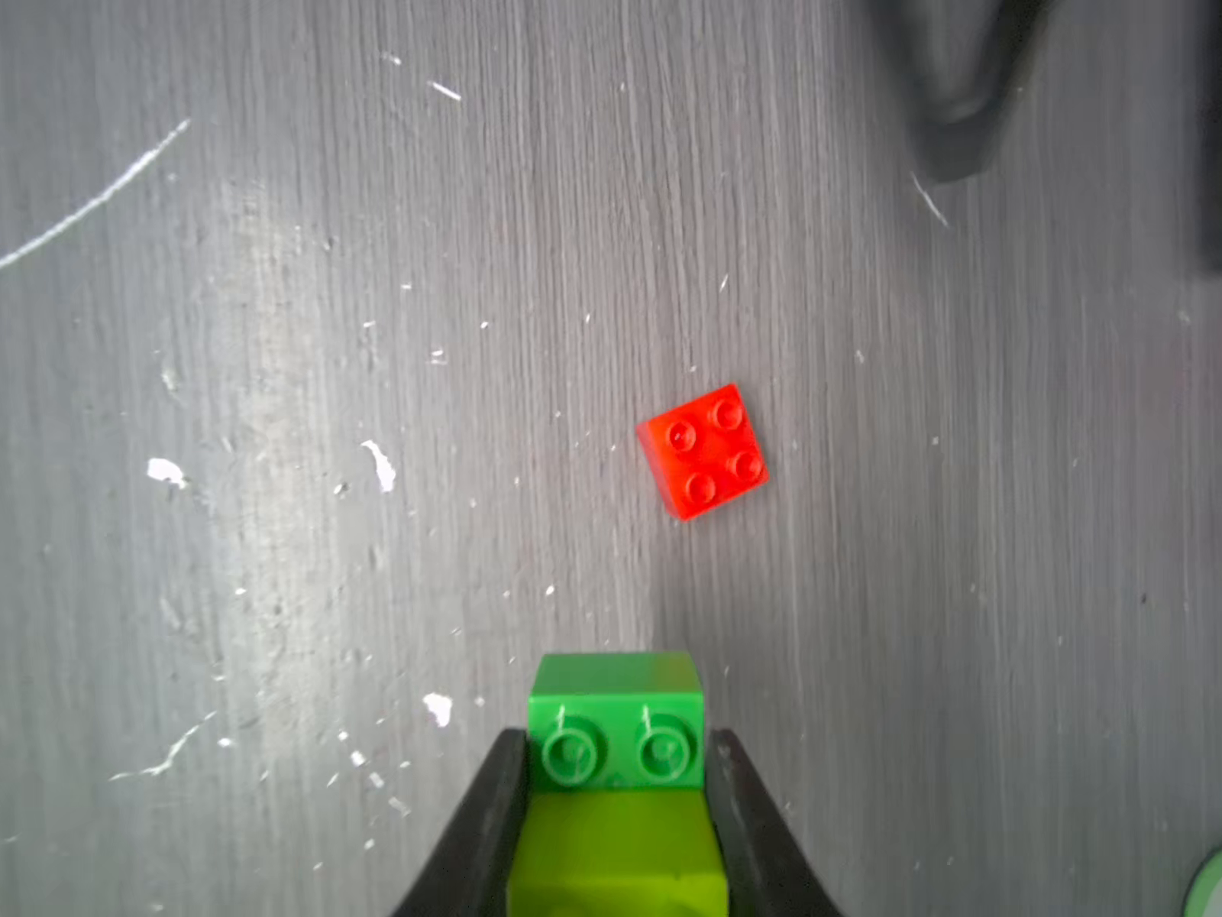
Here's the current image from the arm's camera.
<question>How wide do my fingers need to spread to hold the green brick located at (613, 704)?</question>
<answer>Roughly 3.1 centimeters.</answer>
